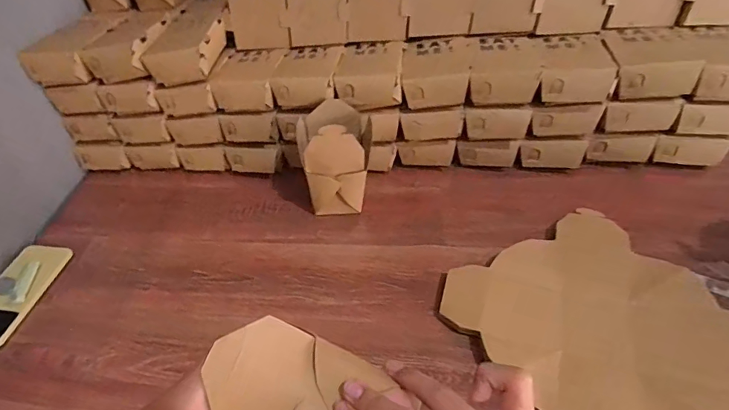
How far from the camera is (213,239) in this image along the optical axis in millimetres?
621

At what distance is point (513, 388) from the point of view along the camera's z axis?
23.9 cm

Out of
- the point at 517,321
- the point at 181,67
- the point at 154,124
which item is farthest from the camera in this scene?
the point at 154,124

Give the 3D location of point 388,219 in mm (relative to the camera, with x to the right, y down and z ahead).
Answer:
(31, 22, 639)

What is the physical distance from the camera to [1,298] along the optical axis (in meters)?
0.509

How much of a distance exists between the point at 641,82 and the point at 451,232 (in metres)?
0.309

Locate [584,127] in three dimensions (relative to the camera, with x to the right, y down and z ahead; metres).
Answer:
(0.308, -0.107, 0.683)

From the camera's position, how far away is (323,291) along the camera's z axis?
54.1cm

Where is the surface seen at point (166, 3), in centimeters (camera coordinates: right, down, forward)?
(-34.7, -34.9, 76.0)

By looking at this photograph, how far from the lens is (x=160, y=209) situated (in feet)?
2.209

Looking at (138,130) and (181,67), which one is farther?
(138,130)

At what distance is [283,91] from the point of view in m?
0.646

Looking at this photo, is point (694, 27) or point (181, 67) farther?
point (694, 27)

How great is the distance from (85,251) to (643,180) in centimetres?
81.6

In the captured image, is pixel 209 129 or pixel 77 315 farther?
pixel 209 129

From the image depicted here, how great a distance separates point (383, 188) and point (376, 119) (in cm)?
10.3

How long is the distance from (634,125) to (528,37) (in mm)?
199

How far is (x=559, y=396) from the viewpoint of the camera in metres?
0.427

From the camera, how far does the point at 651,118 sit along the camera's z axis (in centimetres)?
66.7

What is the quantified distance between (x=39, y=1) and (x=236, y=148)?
1.253 ft

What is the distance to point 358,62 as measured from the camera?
2.216 ft

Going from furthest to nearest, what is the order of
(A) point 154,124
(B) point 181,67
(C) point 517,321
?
1. (A) point 154,124
2. (B) point 181,67
3. (C) point 517,321

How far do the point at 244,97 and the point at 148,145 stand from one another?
20.4 cm
